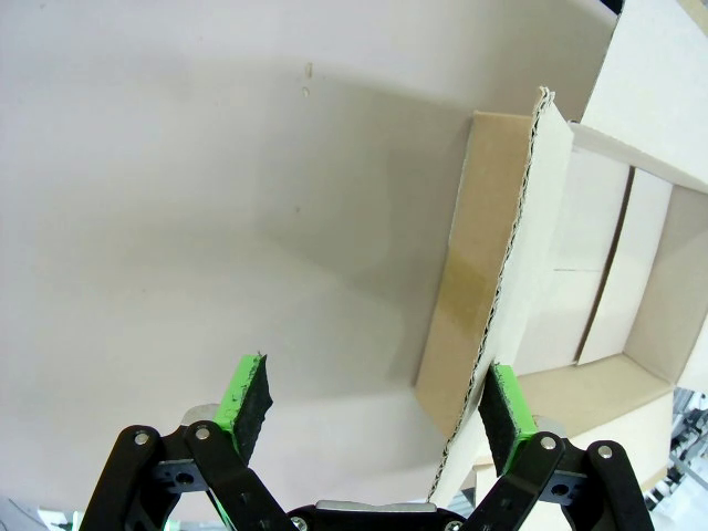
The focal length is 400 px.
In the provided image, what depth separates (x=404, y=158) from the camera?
10.85 inches

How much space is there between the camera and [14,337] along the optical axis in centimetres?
22.4

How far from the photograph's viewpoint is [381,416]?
36.1 cm

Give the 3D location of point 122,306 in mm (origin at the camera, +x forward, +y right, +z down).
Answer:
(248, -162, 25)

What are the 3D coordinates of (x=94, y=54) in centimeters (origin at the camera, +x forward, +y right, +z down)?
(18.3, -15.9, -13.3)

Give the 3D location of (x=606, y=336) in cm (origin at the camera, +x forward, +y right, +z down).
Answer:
(44.2, 32.5, 8.4)

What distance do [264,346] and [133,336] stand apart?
0.100 metres

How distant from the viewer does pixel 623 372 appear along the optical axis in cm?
42.2

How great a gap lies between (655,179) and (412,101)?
34.1 centimetres

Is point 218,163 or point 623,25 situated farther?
point 218,163

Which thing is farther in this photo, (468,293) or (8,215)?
(468,293)

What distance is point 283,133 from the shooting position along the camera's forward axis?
243 mm

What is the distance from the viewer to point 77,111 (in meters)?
0.193

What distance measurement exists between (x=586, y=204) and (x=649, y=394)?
247 mm

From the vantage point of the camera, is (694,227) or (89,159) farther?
(694,227)

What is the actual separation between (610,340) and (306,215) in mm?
433

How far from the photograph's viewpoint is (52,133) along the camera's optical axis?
0.191 m

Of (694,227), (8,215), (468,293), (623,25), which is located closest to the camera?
(623,25)

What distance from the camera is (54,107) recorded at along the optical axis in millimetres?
186

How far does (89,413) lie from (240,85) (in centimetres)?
27.8

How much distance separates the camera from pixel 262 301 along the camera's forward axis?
0.921 feet

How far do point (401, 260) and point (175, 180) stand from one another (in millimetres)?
172

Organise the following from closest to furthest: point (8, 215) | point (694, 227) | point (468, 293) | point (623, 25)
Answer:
point (623, 25), point (8, 215), point (468, 293), point (694, 227)
